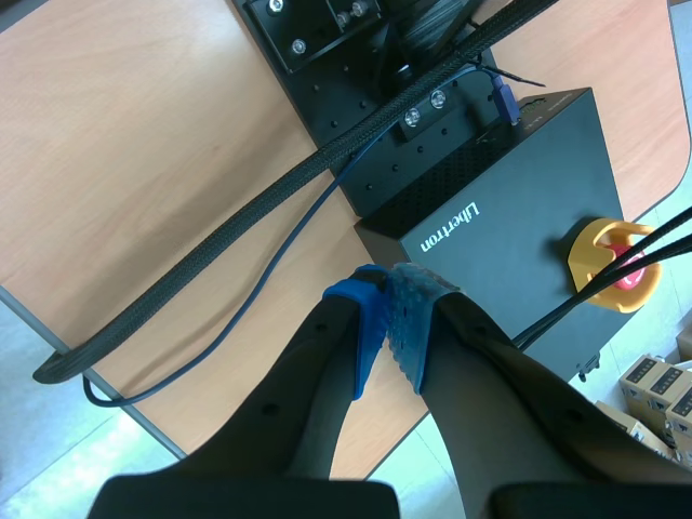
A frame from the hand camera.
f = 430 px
[INFO] the surface at (55, 38) z distance from camera: 26cm
[INFO] Euclidean distance the surface at (230, 271) to the surface at (317, 395): 28cm
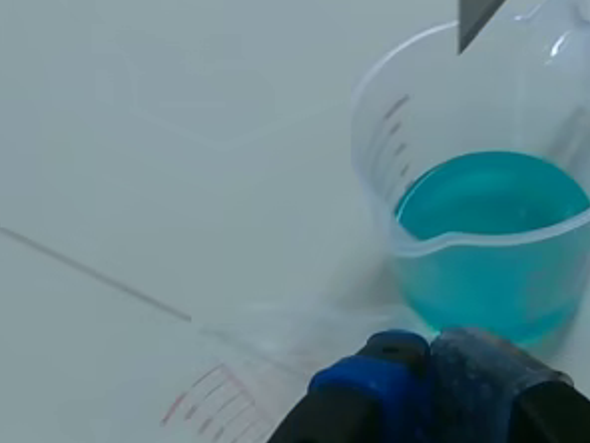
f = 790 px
[INFO] the surface at (24, 104) z distance from camera: 43cm
[INFO] Euclidean distance the surface at (24, 104) to the surface at (337, 98): 17cm
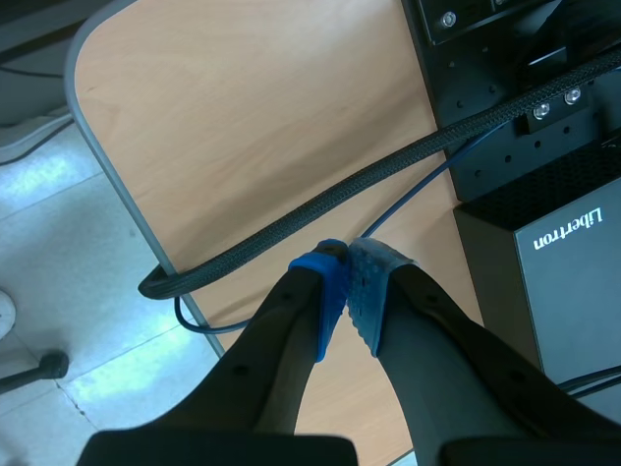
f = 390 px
[INFO] the surface at (345, 27) z distance from camera: 28cm
[INFO] Euclidean distance the surface at (472, 391) to the surface at (345, 27): 28cm
